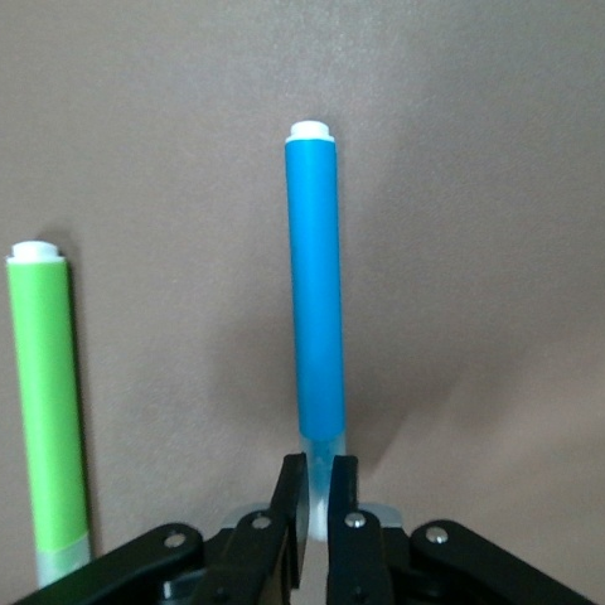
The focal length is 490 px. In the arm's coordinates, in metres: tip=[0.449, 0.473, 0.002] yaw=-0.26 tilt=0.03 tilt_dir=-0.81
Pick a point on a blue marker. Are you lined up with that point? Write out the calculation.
Blue marker: pixel (314, 290)
Where the gripper would land: (320, 478)
Gap right in the picture ≈ 0.000 m
Gap up in the picture ≈ 0.066 m
Picture right, in the arm's axes = (cos(yaw), sin(yaw)) = (cos(-0.26), sin(-0.26)) = (0.966, -0.257)
Picture up, in the arm's axes = (-sin(yaw), cos(yaw)) = (0.257, 0.966)
Move = gap right × picture right + gap up × picture up = 0.000 × (0.966, -0.257) + 0.066 × (0.257, 0.966) = (0.017, 0.064) m
New position = tip + move = (0.449, 0.473) + (0.017, 0.064) = (0.466, 0.537) m
Length of the move = √(0.017² + 0.064²) = 0.066 m
Lined up (within 0.02 m)? 0.066 ≥ 0.02, so no
